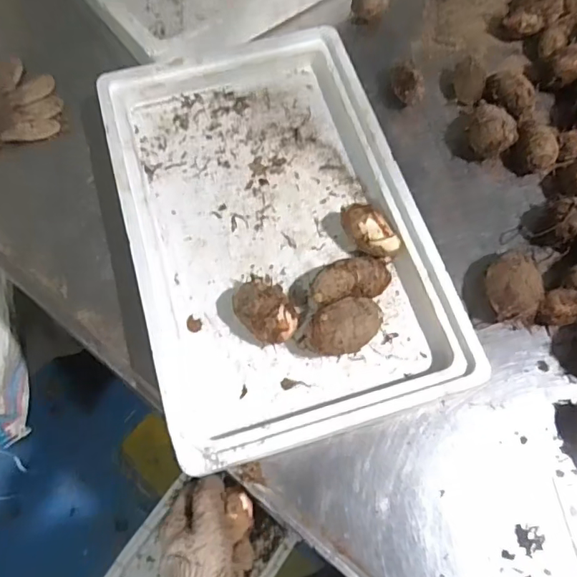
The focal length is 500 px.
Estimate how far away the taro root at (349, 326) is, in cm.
48.4
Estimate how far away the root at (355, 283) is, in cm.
50.9
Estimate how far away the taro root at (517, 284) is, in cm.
51.6
